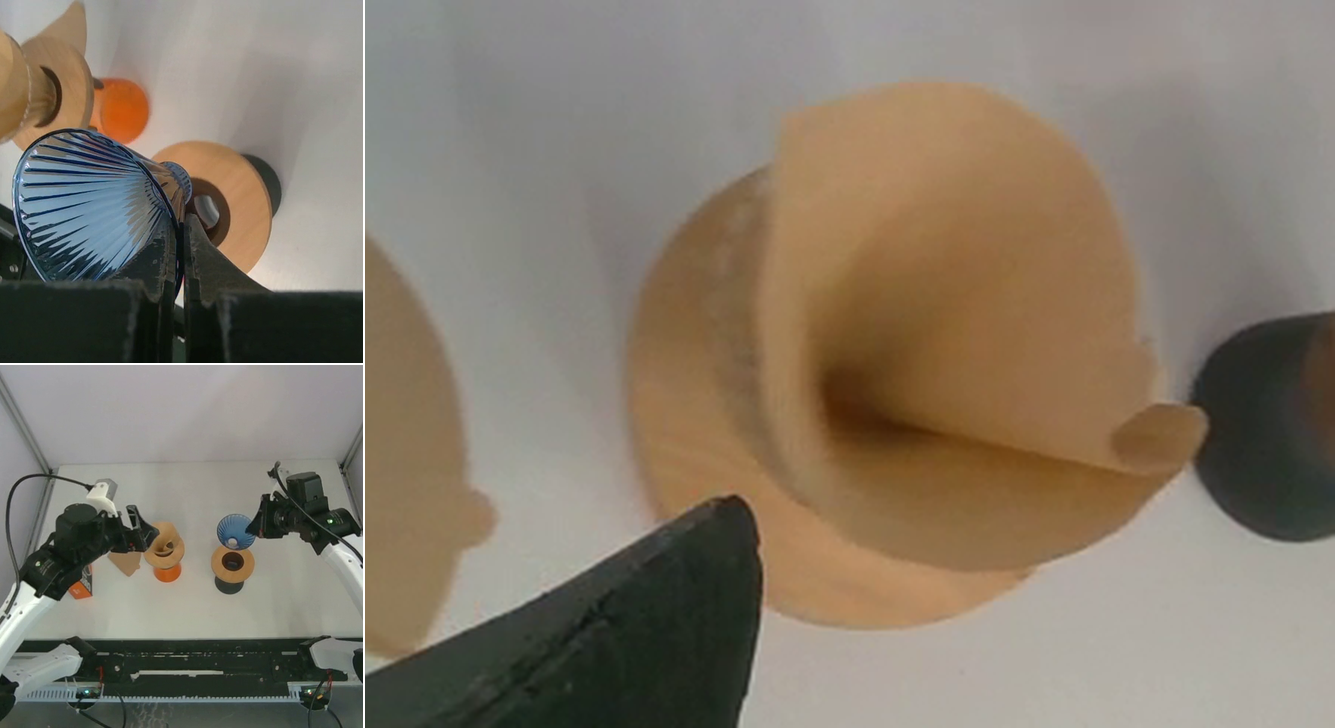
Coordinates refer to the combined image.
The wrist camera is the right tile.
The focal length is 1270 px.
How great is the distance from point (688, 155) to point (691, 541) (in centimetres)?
35.1

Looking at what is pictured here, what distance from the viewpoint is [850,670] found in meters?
0.437

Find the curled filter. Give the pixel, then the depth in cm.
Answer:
(938, 323), 30.5 cm

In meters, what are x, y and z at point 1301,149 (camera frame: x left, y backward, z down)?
(-0.198, -0.532, -0.095)

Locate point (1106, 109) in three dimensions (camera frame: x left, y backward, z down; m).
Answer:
(-0.106, -0.514, -0.105)

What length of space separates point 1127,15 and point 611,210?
0.229 m

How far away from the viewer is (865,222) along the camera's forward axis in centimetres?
28.7

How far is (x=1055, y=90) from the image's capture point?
1.676 ft

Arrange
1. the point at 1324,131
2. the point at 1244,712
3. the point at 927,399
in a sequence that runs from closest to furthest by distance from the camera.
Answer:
the point at 927,399 < the point at 1244,712 < the point at 1324,131

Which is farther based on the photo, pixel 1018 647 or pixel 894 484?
pixel 1018 647

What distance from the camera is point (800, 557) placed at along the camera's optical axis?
299 mm

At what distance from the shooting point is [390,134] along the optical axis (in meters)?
0.448

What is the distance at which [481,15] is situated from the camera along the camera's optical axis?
465 mm

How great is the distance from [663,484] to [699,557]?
0.169 meters

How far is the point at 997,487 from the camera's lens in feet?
0.877

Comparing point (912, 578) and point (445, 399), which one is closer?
point (912, 578)

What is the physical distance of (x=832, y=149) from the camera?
25.8cm

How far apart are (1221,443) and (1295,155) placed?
0.145 m
